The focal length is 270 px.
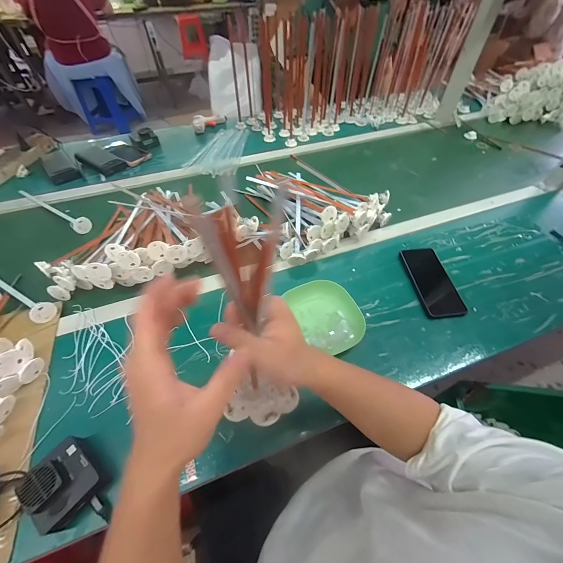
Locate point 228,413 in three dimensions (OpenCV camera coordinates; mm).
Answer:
(-65, 163, 334)

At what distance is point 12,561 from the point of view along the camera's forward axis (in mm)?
319

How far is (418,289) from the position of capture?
541 mm

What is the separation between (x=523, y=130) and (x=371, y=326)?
3.870ft

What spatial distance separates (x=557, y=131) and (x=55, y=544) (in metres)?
1.78

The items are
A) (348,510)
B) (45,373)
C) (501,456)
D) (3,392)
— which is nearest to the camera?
(501,456)

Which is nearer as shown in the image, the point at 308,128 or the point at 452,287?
the point at 452,287

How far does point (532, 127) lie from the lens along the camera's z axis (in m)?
1.06

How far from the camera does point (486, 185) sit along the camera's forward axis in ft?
2.77

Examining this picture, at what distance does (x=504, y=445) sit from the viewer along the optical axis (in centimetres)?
26.0

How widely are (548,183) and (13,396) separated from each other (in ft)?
4.31

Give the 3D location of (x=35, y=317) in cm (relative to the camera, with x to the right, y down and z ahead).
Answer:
(-43.4, 6.4, 47.7)

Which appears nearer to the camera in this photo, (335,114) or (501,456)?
(501,456)

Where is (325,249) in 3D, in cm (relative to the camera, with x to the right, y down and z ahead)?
(9.7, -7.0, 59.4)

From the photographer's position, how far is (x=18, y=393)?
1.376ft

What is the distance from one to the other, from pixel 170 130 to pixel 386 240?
0.89 m

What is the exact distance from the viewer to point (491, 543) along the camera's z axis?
183 mm

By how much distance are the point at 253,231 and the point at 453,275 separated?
447mm

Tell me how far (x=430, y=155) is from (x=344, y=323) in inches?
28.73

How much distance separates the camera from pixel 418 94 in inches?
43.68

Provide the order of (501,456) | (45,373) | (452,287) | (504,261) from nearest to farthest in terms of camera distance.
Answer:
1. (501,456)
2. (45,373)
3. (452,287)
4. (504,261)

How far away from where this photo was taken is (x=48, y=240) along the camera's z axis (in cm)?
64.1

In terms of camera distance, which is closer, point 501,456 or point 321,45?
point 501,456
